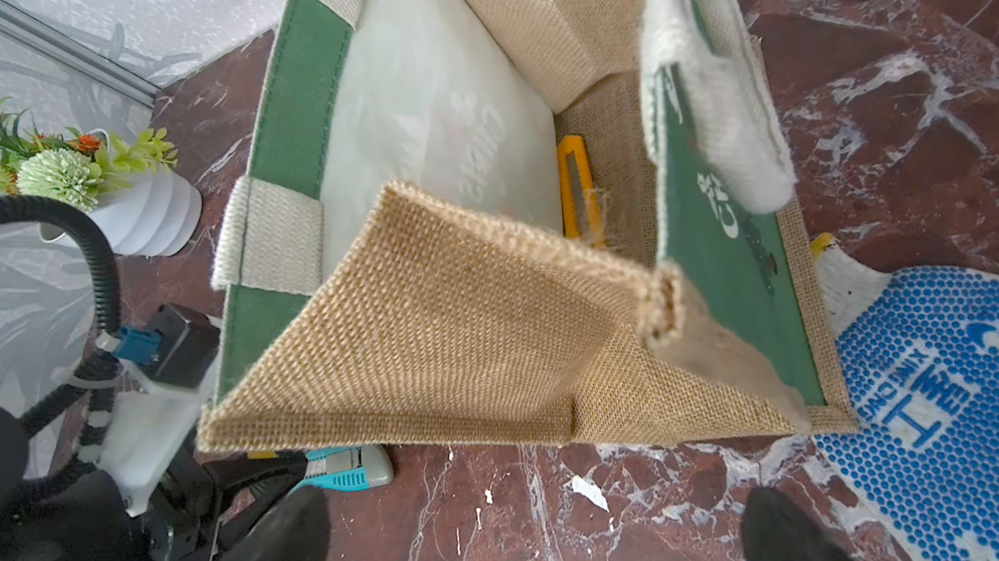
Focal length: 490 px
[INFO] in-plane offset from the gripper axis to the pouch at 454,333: left by 28 millimetres; down by 21 millimetres
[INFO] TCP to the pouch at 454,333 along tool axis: 77 millimetres
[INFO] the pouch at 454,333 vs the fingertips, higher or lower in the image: higher
